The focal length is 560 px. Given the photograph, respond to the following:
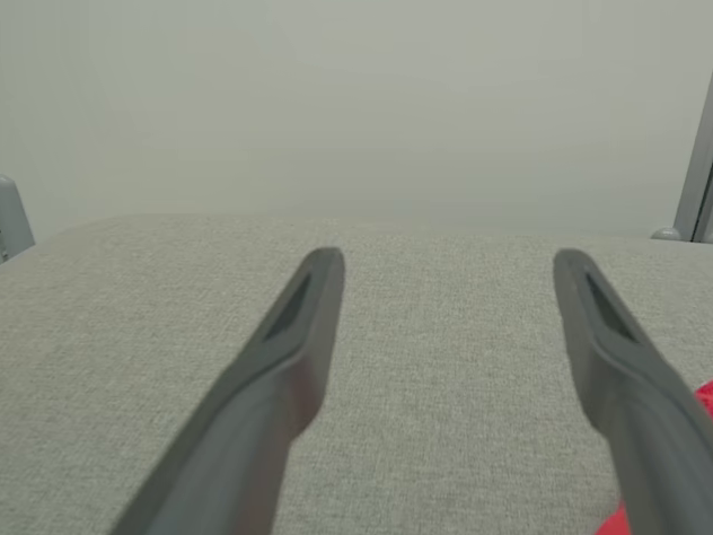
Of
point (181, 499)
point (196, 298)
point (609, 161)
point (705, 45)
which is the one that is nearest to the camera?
point (181, 499)

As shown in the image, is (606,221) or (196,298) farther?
(606,221)

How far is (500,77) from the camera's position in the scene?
65.9 centimetres

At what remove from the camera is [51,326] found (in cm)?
36.9

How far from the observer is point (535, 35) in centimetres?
62.2

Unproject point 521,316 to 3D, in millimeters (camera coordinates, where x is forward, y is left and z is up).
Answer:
(331, -100, -31)

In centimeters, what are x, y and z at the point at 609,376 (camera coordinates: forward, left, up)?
(7.5, -3.6, -1.6)

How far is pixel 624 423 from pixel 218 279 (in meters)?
0.36

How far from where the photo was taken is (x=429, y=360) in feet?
0.99

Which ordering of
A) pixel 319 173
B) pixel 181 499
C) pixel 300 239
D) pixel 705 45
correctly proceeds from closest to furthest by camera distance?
1. pixel 181 499
2. pixel 300 239
3. pixel 705 45
4. pixel 319 173

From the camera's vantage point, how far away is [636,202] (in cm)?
69.6

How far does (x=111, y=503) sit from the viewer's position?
0.825ft

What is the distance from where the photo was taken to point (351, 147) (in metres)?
0.76

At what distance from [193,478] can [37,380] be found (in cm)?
29.4

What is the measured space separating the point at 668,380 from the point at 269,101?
0.74 m

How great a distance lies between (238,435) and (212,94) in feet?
2.49

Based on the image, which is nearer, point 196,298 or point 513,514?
point 513,514

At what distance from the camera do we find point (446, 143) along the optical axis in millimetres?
722

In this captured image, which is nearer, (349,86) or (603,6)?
(603,6)

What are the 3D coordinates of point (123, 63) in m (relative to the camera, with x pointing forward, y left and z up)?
(0.778, 0.303, 0.269)

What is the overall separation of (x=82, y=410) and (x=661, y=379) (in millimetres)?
290

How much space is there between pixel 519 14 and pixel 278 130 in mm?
352

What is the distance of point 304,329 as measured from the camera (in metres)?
0.09
